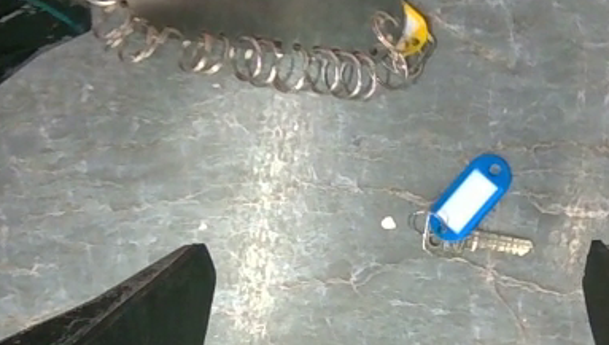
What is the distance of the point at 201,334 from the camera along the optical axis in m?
0.149

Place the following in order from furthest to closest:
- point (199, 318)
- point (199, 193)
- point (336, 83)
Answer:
point (199, 193)
point (336, 83)
point (199, 318)

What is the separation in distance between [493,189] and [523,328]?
0.234 feet

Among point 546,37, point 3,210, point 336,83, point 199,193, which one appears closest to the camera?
point 546,37

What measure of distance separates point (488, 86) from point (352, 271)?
0.115m

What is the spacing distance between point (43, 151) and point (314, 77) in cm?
15.6

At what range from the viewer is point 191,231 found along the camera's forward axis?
372mm

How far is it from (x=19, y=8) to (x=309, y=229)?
0.530 feet

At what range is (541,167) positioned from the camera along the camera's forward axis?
0.318 metres

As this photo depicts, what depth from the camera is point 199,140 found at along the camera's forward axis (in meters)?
0.367

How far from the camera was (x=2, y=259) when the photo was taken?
0.406 metres

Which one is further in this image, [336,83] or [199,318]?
[336,83]

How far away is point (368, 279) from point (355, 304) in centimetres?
1.5

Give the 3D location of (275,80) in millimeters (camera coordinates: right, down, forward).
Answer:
(-13, -46, 352)

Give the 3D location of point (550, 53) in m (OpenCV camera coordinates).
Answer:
(0.117, -0.057, 0.313)

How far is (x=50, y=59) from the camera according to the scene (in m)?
0.387

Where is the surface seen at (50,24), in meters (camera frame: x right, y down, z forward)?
(-0.102, -0.060, 0.298)

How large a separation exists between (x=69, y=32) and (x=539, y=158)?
218 mm

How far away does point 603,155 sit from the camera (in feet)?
1.015

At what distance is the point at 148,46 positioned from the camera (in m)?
0.370

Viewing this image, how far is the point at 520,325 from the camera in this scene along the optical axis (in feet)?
1.073

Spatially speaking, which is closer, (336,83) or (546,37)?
(546,37)
